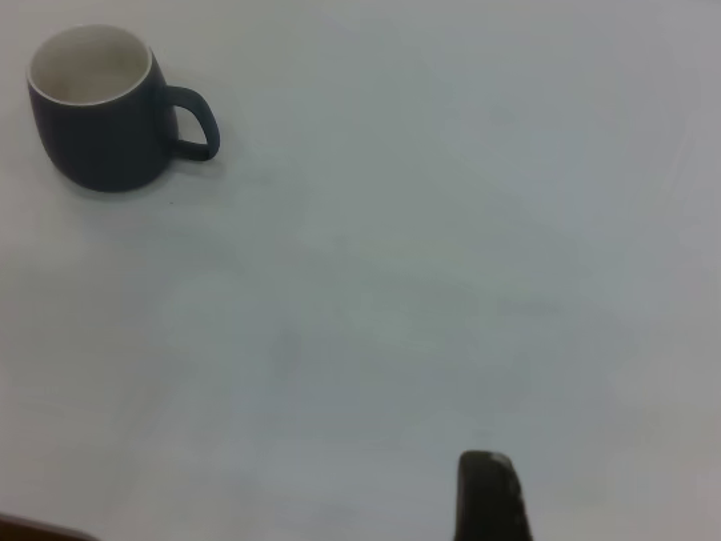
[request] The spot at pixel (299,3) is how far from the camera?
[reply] about 70.8 centimeters
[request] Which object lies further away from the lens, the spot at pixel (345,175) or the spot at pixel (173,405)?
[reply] the spot at pixel (345,175)
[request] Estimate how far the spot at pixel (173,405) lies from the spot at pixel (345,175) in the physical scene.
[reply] about 21.4 centimeters
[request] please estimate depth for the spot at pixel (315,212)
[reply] about 58.6 centimeters
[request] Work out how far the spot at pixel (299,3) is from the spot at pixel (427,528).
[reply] about 46.0 centimeters
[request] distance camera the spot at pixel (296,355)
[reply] about 52.3 centimeters
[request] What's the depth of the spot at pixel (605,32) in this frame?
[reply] about 69.5 centimeters
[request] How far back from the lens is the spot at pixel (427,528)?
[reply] about 46.3 centimeters
